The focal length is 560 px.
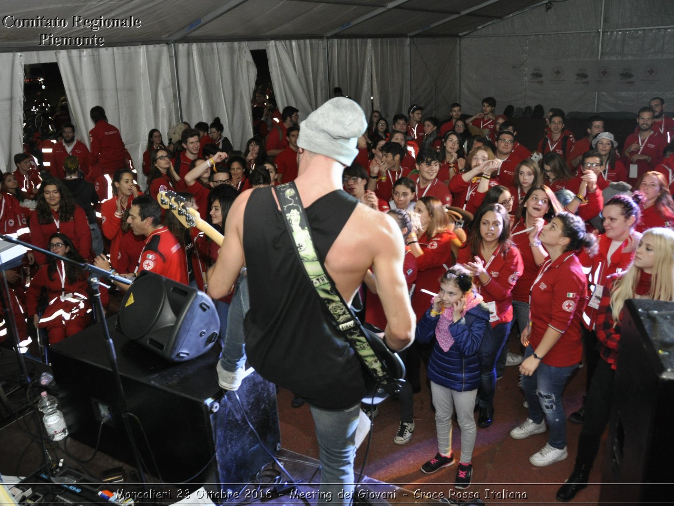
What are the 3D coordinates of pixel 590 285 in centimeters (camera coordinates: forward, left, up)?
(362, -163, -21)

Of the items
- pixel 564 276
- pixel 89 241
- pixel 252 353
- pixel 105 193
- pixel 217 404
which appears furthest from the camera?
pixel 105 193

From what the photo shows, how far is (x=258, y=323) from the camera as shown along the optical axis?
196 cm

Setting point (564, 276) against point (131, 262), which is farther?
point (131, 262)

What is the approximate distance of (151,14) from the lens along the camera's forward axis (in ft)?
19.5

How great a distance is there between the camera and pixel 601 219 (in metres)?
4.85

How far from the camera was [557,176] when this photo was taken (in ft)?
17.5

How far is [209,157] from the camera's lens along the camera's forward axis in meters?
6.43

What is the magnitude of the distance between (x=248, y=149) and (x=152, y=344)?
466cm

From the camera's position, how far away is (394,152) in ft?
18.7

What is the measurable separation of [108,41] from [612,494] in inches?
265

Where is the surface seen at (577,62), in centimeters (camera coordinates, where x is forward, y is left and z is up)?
(1193, -509, 404)

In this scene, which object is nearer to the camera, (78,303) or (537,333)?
(537,333)

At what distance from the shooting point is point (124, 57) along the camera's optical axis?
22.4ft

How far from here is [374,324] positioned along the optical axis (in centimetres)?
345

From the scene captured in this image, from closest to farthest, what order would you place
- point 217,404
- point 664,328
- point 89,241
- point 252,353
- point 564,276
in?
1. point 664,328
2. point 252,353
3. point 217,404
4. point 564,276
5. point 89,241

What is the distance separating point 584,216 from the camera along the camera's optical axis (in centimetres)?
469

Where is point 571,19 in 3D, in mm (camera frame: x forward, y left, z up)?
(11747, -4897, 4863)

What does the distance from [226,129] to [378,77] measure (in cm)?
419

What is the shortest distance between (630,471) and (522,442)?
87.5 inches

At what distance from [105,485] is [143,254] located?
4.56ft

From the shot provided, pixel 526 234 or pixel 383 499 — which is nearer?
pixel 383 499

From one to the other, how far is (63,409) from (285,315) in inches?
73.7
